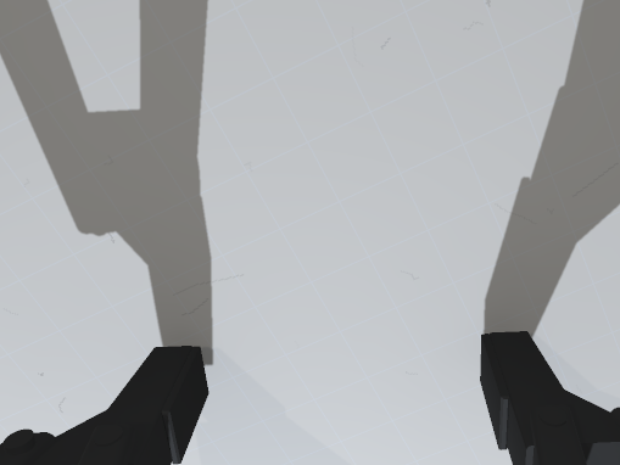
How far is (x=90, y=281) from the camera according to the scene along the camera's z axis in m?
0.133

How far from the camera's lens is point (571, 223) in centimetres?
11.8

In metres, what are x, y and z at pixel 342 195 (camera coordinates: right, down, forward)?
(0.007, -0.008, 0.120)

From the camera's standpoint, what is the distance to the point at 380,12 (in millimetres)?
106

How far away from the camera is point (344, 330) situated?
132 mm

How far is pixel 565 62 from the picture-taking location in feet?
0.347

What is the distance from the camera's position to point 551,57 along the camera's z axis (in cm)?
10.6

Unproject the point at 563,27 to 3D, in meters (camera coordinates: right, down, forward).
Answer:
(0.047, -0.039, 0.103)

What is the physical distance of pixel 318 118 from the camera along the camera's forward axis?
4.51 inches

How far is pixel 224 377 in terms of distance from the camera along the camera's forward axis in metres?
0.140

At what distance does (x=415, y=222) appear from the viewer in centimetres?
12.1

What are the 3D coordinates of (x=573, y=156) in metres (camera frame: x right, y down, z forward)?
(0.053, -0.015, 0.112)
